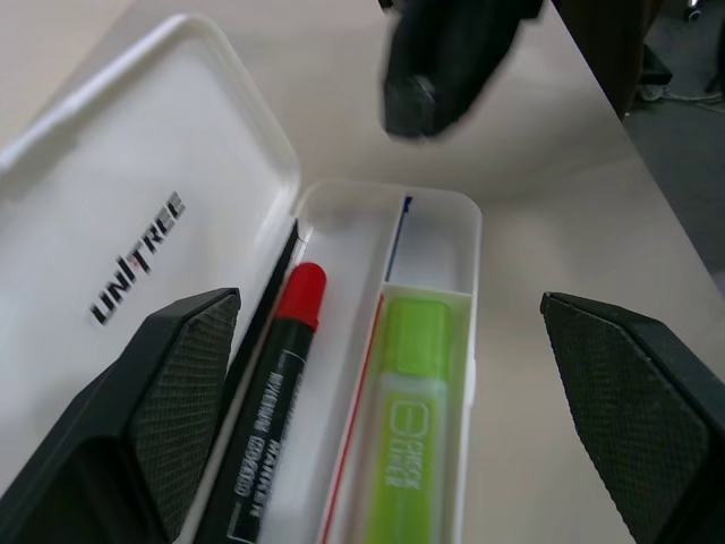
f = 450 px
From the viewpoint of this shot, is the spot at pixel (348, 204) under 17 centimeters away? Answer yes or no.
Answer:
No.
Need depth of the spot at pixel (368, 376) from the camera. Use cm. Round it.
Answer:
16
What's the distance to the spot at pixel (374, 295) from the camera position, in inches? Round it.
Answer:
7
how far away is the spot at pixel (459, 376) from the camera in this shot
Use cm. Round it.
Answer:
16
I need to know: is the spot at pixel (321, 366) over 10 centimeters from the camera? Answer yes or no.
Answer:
Yes.
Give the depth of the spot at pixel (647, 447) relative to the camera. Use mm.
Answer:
66
